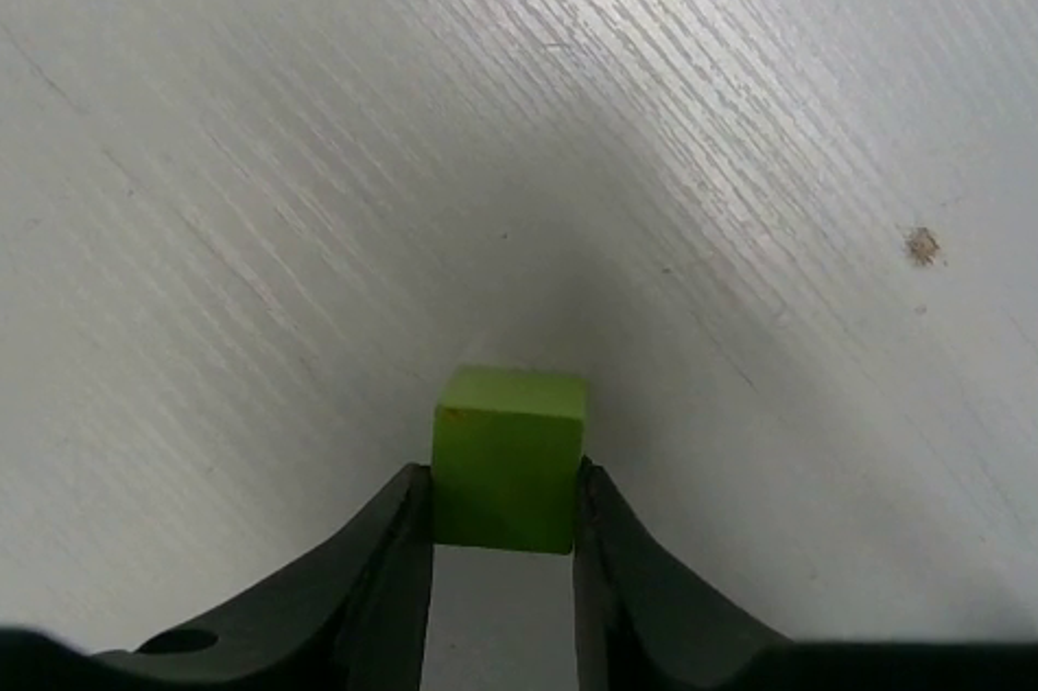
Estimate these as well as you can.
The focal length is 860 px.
[INFO] the lime green block seen at x=510, y=427 - width (millimetres): 23
[INFO] the lime green block seen at x=510, y=427 depth (millimetres): 136
